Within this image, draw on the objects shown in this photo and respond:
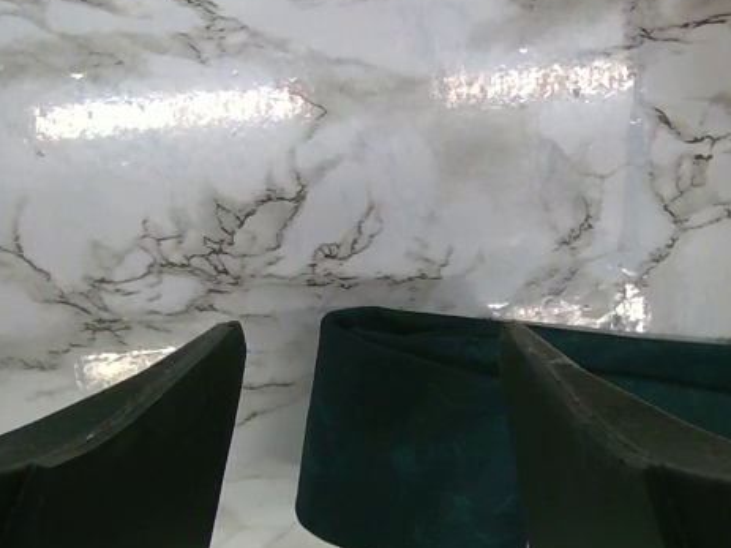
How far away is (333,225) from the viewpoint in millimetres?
214

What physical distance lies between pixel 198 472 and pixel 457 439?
9.0cm

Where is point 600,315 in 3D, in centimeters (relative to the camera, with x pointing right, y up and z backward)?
(8.8, -1.5, -22.8)

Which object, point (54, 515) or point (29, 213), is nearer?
point (54, 515)

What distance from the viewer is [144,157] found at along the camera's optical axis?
0.672 feet

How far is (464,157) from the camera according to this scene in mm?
213

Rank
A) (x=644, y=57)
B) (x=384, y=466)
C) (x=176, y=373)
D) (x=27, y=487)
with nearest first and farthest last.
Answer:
1. (x=27, y=487)
2. (x=176, y=373)
3. (x=384, y=466)
4. (x=644, y=57)

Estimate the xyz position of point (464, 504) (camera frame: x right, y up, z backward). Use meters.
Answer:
(0.030, -0.069, -0.186)

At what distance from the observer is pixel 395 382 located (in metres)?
0.184

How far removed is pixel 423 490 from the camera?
0.607 feet

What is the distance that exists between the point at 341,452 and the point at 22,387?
0.115 m

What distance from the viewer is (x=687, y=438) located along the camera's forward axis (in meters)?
0.078

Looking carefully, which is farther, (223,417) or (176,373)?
(223,417)

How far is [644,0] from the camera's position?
20.7cm

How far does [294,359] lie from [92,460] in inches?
5.58

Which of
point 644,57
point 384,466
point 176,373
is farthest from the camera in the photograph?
point 644,57

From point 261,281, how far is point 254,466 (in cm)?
6.9

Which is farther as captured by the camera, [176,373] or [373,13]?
[373,13]

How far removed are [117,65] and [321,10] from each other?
2.66 inches

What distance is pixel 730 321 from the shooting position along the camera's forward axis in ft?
0.762

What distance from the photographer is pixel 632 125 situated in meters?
0.215

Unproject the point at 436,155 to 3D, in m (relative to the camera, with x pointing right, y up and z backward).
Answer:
(0.025, 0.041, -0.212)

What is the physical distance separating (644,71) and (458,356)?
12.0cm
